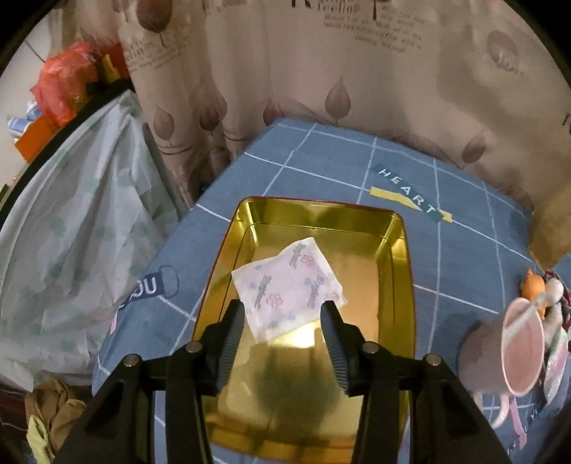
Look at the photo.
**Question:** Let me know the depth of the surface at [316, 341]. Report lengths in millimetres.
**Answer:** 193 mm, roughly.

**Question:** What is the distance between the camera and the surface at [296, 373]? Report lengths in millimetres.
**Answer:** Depth: 180 mm.

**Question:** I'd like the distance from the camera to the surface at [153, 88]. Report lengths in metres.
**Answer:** Somewhere near 0.305 m.

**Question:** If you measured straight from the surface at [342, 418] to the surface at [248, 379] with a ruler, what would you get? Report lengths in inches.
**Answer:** approx 3.8 in

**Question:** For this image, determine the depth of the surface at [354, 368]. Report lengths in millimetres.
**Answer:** The surface at [354, 368] sits about 68 mm away.

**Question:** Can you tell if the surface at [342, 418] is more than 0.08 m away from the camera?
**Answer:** Yes

